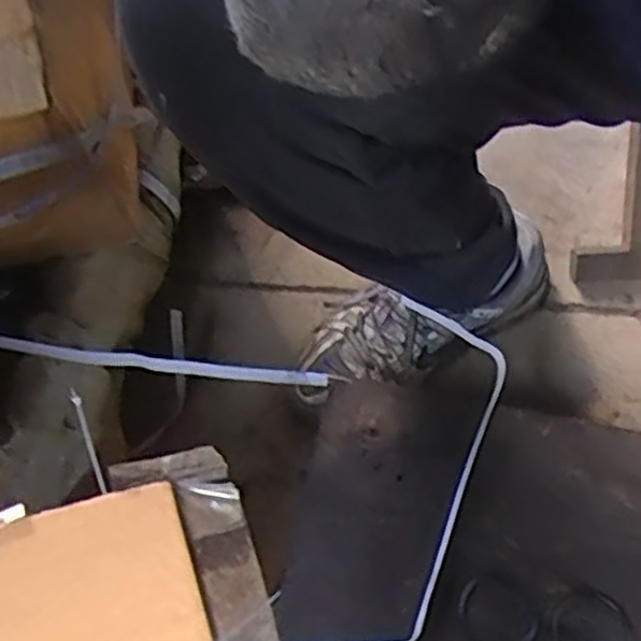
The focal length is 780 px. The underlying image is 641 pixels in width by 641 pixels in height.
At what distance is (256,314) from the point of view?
763 mm

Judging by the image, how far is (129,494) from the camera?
0.276m

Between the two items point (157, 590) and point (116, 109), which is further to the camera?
point (116, 109)

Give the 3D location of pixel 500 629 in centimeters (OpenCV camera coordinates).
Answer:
(11.8, 20.3, 48.8)

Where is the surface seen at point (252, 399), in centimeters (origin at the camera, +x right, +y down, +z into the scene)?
(-6.3, 7.4, 71.7)

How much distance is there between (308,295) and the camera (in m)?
0.765

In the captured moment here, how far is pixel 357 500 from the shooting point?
53.3 cm

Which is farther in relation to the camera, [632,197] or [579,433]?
[632,197]

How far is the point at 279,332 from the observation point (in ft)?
2.469

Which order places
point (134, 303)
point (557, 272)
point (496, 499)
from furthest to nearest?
point (557, 272), point (134, 303), point (496, 499)

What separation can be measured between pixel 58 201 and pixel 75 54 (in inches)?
4.01

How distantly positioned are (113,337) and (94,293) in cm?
4.0

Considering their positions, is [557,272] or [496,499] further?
[557,272]

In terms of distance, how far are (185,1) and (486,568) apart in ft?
1.273

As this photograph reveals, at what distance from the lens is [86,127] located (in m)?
0.561

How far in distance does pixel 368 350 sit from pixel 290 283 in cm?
15.8

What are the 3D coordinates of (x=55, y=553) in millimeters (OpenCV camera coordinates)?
(-90, 79, 262)

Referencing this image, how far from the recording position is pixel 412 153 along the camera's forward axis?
0.352m

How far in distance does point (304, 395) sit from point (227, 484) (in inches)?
15.30

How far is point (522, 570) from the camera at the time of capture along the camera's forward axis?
1.654 ft

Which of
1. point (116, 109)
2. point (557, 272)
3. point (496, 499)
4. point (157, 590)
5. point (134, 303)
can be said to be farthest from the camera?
point (557, 272)

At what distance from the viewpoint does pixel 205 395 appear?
0.719m

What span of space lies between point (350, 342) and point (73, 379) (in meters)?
0.230
